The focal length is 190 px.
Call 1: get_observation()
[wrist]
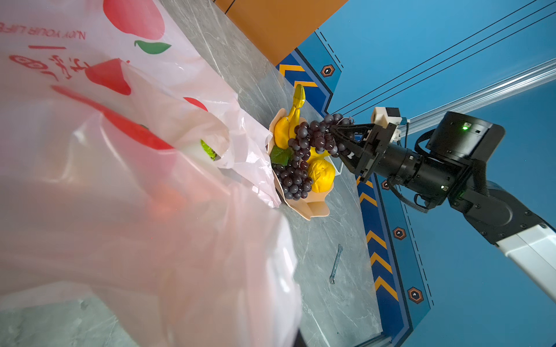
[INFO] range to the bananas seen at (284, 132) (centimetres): 44.0
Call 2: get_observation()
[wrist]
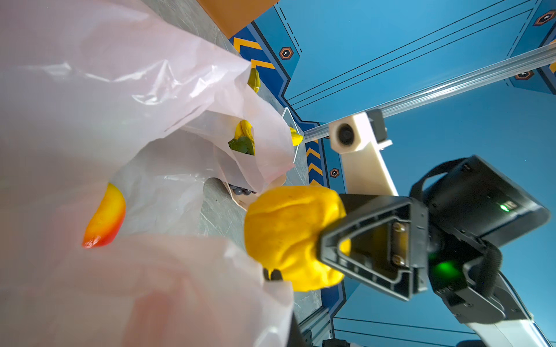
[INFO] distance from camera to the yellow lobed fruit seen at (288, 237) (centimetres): 11.9
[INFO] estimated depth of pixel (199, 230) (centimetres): 33.1
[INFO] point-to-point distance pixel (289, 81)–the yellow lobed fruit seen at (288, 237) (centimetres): 71.3
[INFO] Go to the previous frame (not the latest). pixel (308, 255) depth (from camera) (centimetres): 46.8
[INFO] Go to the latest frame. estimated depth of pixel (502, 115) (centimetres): 65.5
